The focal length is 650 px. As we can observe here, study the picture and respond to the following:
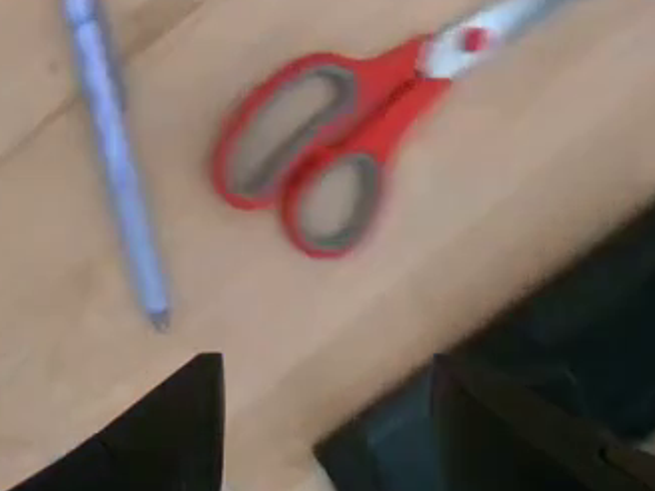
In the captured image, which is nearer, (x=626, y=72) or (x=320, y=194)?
(x=320, y=194)

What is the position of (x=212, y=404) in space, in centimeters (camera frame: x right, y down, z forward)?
(-1.6, 2.2, 8.7)

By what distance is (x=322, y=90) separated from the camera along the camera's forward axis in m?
0.26

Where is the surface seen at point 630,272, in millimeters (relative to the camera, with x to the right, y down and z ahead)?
(138, 13, 311)

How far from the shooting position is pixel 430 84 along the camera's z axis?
26.6cm

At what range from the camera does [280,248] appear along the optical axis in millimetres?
271

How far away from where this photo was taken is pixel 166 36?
0.788ft

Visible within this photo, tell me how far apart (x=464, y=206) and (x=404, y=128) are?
4.8cm

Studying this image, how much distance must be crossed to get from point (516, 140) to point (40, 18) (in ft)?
0.65

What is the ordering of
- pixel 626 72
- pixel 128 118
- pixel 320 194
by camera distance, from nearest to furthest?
pixel 128 118 < pixel 320 194 < pixel 626 72

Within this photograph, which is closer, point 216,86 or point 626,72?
point 216,86

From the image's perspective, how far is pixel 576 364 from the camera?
318 mm

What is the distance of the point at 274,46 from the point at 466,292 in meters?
0.14

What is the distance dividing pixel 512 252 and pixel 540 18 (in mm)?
100

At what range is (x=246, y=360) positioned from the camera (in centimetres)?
27.8

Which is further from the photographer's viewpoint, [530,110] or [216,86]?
[530,110]

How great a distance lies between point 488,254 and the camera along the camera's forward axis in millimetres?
299

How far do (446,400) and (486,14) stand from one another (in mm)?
213

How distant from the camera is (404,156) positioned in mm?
278

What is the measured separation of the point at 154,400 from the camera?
0.269 ft

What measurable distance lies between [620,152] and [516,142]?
0.170 ft

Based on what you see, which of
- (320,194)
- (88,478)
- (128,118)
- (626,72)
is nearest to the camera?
(88,478)

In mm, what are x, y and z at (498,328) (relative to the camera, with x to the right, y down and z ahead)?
(76, 38, 301)
